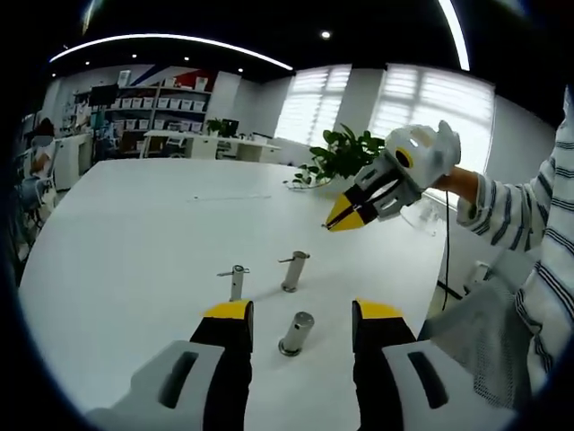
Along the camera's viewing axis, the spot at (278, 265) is 0.327 metres out.
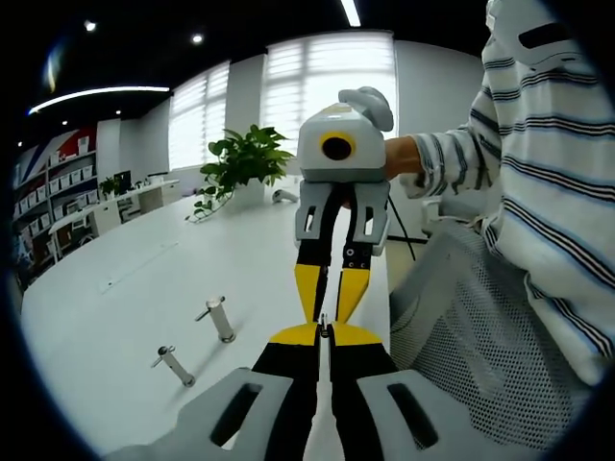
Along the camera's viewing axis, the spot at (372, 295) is 0.330 metres out.
